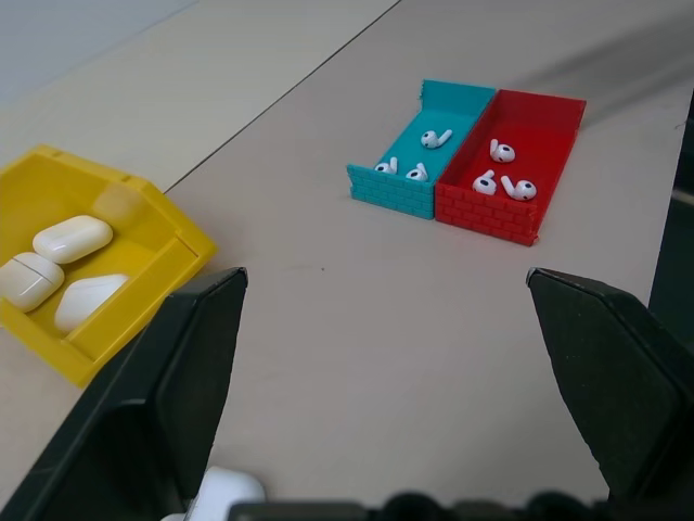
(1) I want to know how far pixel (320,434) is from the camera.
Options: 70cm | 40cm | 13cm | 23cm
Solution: 23cm
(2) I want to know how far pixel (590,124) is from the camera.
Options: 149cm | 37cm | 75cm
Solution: 37cm
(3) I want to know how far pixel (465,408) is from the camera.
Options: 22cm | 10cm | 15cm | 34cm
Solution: 22cm
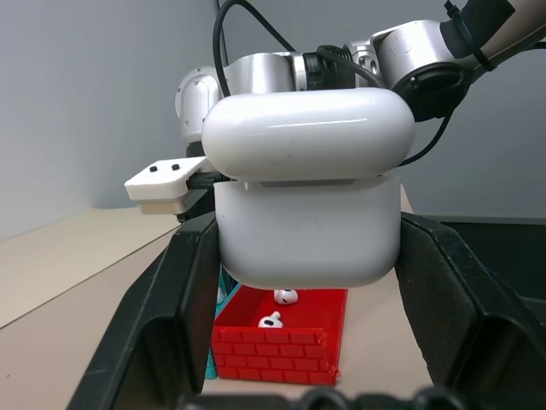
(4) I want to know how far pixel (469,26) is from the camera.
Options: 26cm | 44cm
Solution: 26cm
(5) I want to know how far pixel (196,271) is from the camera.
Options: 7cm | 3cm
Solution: 7cm
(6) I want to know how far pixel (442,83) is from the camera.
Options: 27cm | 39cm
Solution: 27cm
